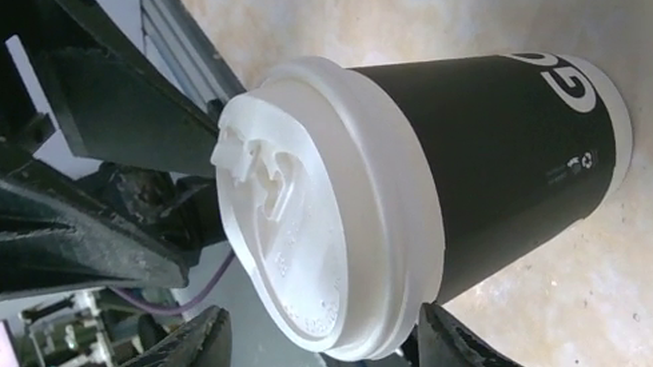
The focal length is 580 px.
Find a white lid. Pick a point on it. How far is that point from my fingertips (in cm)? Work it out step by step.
Where the fingertips would meet: at (324, 314), depth ≈ 14.9 cm
White lid: at (325, 180), depth ≈ 13.3 cm
Forward = object depth - fingertip depth = 13.3 - 14.9 = -1.6 cm
Right of the fingertips ≈ 0.1 cm
Down from the fingertips ≈ -3.3 cm
Straight-line distance = √(forward² + right² + down²) = √((-1.6)² + 0.1² + (-3.3)²) = 3.7 cm
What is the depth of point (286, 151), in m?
0.144
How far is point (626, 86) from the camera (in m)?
0.193
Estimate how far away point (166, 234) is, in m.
0.431
